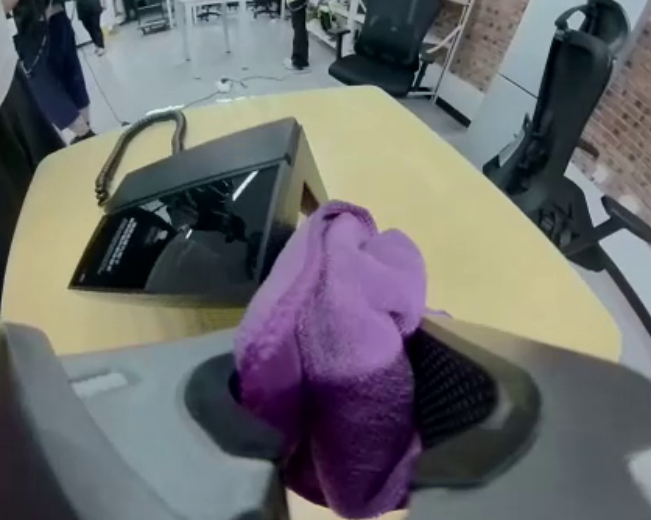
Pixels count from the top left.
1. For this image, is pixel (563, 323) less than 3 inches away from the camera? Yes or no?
No
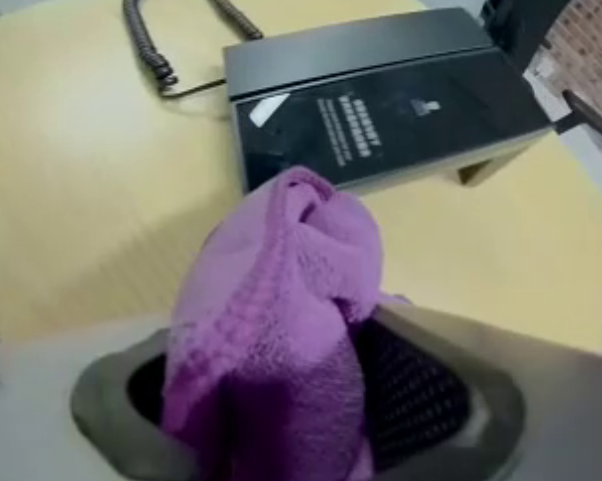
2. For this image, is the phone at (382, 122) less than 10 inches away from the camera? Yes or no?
Yes
